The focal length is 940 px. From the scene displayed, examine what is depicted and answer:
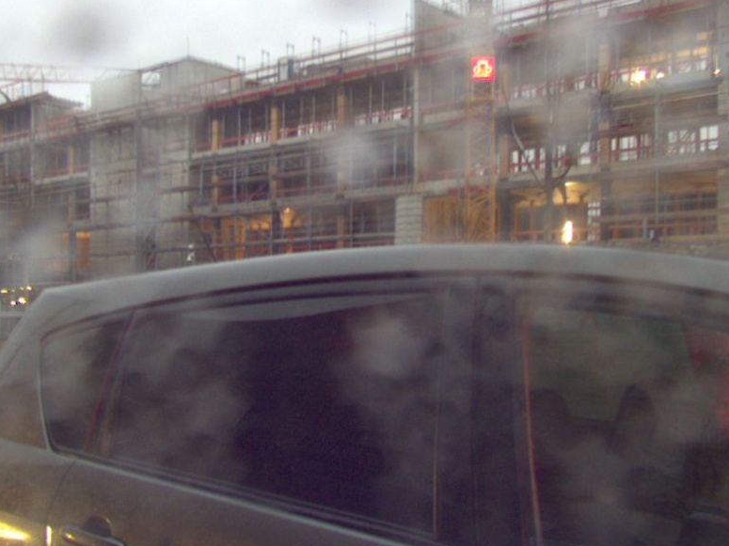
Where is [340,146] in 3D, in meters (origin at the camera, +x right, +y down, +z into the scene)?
(-1.61, -7.48, 57.25)

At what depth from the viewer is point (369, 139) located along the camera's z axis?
56.0 metres

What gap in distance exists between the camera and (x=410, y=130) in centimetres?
5457

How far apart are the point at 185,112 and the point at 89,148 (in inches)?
587

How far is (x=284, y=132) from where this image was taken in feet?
198

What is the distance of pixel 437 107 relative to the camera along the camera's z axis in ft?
176

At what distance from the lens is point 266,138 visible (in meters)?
61.1

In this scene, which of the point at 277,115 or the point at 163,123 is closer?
the point at 277,115

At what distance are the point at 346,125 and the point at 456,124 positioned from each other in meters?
8.18

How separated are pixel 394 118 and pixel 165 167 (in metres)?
16.7

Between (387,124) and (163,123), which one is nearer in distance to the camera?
(387,124)

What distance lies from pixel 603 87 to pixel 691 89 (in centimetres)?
3720

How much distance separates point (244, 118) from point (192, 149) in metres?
4.19

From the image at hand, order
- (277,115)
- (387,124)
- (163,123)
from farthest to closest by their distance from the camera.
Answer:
(163,123) → (277,115) → (387,124)

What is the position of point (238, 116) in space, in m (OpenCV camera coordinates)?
(-8.83, -10.55, 64.43)

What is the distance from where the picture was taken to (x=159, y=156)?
67.2 meters

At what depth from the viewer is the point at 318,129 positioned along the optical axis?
58539 mm

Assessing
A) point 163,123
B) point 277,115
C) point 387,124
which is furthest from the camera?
point 163,123

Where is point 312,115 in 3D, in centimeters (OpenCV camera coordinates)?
(-374, -1066, 6551)

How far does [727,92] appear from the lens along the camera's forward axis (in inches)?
1676

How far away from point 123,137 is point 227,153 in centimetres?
1106

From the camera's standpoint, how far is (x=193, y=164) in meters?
63.8
